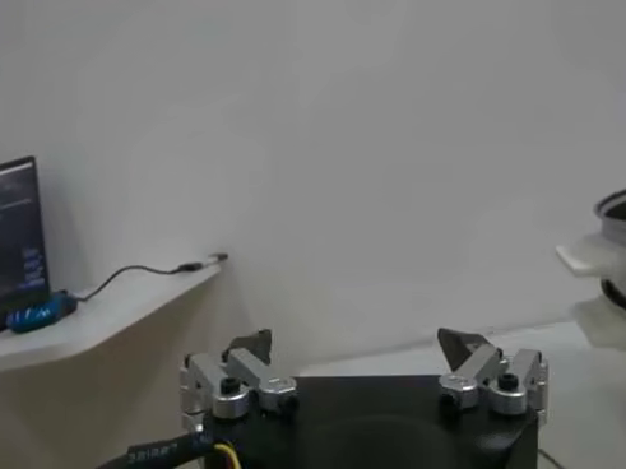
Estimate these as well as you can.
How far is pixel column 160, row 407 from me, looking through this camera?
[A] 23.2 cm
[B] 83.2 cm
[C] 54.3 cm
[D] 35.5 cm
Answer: B
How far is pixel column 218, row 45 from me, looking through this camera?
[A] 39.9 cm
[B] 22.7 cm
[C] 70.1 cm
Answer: C
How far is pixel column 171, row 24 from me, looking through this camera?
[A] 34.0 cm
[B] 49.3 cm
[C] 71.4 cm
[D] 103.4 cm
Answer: C
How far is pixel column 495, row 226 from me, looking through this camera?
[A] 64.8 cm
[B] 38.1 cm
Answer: A
